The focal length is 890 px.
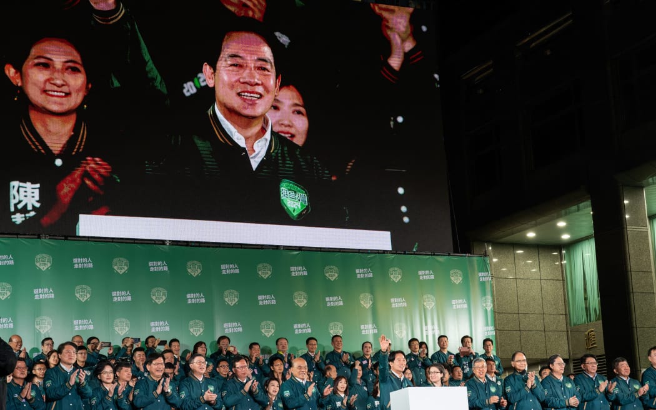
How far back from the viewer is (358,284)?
16.1 meters

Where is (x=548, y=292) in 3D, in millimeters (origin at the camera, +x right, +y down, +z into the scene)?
(5759, 2272, 23109)

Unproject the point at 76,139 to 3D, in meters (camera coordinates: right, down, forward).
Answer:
(-4.23, -1.11, 14.91)

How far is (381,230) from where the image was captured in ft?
55.5

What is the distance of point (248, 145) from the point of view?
53.2 feet

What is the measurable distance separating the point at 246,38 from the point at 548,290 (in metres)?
11.1

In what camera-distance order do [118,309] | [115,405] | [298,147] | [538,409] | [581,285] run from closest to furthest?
[115,405], [538,409], [118,309], [298,147], [581,285]

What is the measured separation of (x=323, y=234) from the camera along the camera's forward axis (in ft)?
53.8

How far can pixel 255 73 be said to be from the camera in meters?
16.6

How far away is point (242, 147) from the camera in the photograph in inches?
636

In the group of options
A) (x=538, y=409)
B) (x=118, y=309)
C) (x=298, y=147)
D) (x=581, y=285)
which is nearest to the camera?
(x=538, y=409)

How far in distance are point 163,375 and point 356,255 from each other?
6.40m

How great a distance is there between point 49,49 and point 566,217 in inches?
474

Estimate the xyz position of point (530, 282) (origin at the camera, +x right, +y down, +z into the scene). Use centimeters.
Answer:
(522, 199, 2291)

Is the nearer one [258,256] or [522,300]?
[258,256]

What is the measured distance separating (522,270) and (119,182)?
11781 millimetres

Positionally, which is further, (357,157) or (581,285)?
(581,285)

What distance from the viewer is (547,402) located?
469 inches

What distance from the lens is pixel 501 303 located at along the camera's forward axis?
73.0ft

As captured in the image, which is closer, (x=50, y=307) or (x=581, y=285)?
(x=50, y=307)

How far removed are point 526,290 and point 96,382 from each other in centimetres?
1466

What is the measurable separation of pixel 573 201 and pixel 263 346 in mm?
8182

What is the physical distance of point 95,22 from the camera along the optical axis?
50.7 ft
